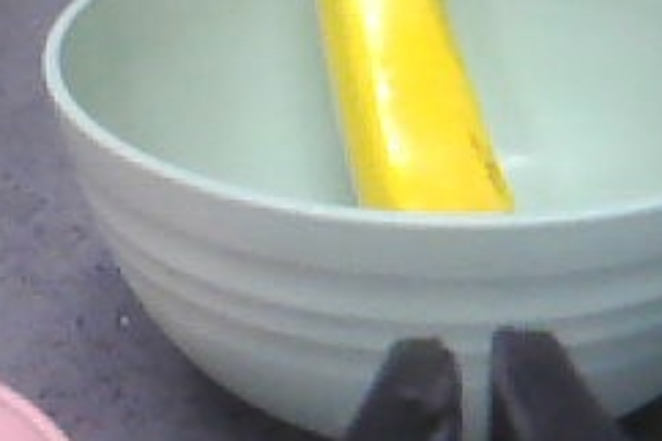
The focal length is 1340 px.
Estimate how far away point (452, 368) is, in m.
0.104
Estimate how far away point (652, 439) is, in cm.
35.0
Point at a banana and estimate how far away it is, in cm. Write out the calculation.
Location: (419, 146)
Opposite edges: (326, 52), (446, 16)
Span in the image = sqrt((446 - 326)^2 + (52 - 16)^2) = 125 px
Physical span ≈ 3.7 cm
Distance from the camera = focal length * physical span / span in the image = 1340 * 3.7 / 125 = 39.7 cm
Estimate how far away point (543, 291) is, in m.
0.264
